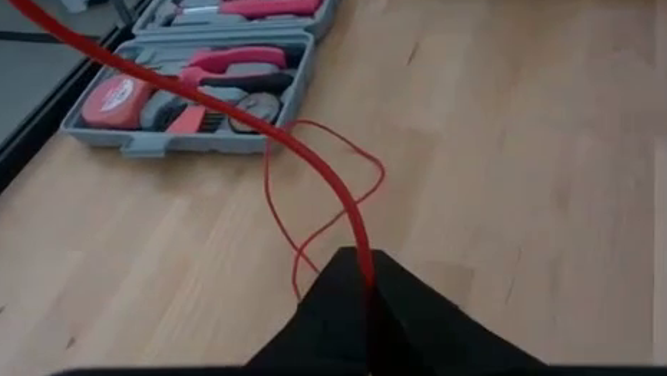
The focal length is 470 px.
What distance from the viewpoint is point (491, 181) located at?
296mm

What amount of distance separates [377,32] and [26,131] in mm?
325

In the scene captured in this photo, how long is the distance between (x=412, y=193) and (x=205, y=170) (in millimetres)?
159

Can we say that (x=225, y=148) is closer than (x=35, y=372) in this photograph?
No

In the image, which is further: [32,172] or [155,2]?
[155,2]

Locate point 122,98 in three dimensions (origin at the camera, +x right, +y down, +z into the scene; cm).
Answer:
(-17.7, -7.5, 38.6)

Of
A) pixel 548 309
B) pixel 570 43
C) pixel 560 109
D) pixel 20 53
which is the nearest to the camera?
pixel 548 309

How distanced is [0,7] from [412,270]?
10.460ft

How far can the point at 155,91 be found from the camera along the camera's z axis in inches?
15.78

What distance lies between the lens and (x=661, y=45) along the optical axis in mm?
338

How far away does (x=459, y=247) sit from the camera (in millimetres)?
273

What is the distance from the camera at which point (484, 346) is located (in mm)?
63

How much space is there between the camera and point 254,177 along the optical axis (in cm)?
33.9

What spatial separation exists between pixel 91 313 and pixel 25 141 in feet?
0.654

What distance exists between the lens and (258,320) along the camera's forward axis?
27.0cm

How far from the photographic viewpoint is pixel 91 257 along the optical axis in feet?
1.065

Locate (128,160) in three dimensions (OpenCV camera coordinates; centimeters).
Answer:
(-17.0, -2.3, 38.0)
